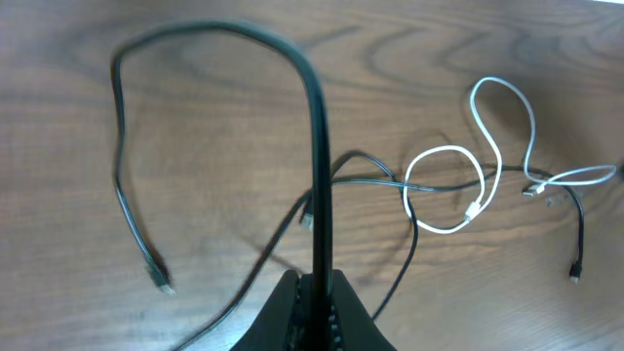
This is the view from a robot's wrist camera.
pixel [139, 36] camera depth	27.7 centimetres.
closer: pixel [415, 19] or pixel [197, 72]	Pixel [197, 72].
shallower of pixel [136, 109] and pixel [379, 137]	Pixel [136, 109].
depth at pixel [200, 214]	28.2 centimetres.
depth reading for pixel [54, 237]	24.3 centimetres.
